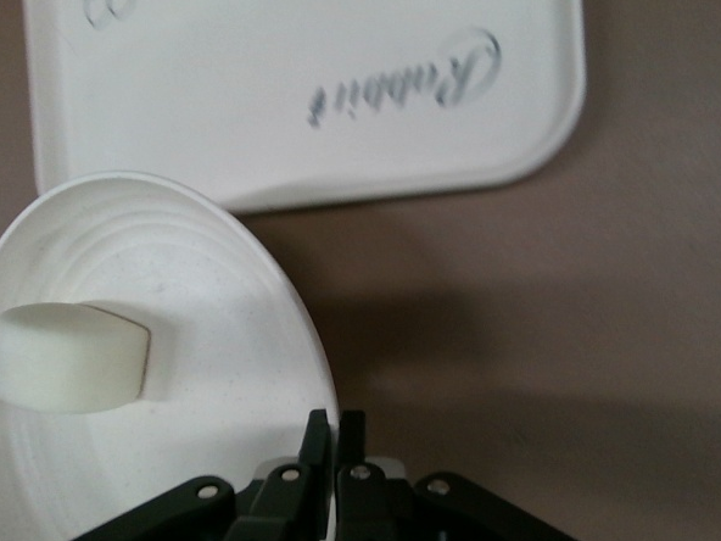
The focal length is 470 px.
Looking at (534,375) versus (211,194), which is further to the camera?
(211,194)

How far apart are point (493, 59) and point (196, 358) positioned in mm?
159

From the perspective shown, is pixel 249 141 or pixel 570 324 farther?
pixel 249 141

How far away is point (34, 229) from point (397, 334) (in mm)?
146

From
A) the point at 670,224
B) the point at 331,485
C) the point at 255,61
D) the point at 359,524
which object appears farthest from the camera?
the point at 255,61

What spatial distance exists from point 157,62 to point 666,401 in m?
0.28

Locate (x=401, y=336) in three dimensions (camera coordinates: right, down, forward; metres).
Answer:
(0.017, 0.027, 0.196)

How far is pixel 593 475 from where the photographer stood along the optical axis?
6.57 inches

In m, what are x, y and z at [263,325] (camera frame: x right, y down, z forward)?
(-0.034, 0.020, 0.169)

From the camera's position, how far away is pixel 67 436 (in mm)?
198

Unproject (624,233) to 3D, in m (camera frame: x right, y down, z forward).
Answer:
(0.091, -0.013, 0.161)

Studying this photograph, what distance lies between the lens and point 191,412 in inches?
7.22

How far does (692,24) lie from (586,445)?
147mm

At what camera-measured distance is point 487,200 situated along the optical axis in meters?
0.18

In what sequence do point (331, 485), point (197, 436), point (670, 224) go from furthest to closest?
point (197, 436)
point (670, 224)
point (331, 485)

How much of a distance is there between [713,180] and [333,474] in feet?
0.49

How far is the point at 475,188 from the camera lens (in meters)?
0.18

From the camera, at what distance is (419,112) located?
0.19 m

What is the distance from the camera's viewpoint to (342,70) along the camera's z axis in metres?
0.20

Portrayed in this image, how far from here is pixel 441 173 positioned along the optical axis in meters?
0.18

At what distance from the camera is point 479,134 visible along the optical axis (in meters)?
0.18

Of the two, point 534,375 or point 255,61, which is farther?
point 255,61

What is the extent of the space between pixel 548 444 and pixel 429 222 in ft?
0.31
